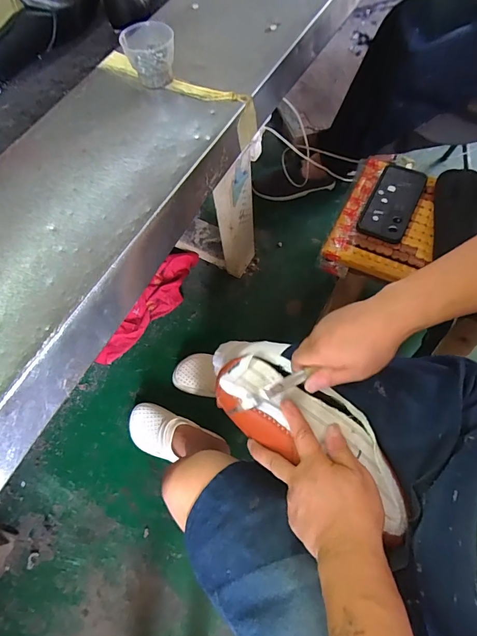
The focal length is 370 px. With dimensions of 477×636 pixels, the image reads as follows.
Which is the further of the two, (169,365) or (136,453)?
(169,365)

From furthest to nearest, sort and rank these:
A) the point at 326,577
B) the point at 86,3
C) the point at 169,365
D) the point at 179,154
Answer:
the point at 169,365, the point at 86,3, the point at 179,154, the point at 326,577

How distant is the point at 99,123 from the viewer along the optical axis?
452 millimetres

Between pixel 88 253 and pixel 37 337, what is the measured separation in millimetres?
98

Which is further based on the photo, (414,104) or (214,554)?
(414,104)

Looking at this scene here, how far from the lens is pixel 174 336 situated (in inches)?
43.38

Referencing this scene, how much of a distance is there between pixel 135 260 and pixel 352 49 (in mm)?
1680

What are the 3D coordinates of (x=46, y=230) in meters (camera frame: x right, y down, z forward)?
(-0.206, -0.094, 0.398)

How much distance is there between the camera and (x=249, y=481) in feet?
1.462

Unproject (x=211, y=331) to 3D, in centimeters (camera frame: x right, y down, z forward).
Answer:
(-8.0, 4.1, 111.9)

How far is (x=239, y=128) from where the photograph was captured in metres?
0.459

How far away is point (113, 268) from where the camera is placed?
0.367 m

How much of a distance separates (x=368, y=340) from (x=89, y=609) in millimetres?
910

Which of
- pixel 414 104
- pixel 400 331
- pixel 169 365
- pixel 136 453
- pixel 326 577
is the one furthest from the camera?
pixel 169 365

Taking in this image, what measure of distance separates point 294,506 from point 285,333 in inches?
29.42

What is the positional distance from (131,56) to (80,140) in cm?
12.3

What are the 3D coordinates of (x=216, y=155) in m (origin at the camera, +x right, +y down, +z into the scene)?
(-0.026, -0.194, 0.444)

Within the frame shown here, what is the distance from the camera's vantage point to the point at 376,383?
0.445 meters

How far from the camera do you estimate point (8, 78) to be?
0.567 m

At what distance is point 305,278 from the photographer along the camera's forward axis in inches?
47.90

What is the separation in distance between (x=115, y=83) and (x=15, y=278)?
0.298m

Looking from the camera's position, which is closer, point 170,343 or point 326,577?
point 326,577

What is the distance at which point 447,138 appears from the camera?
0.892m
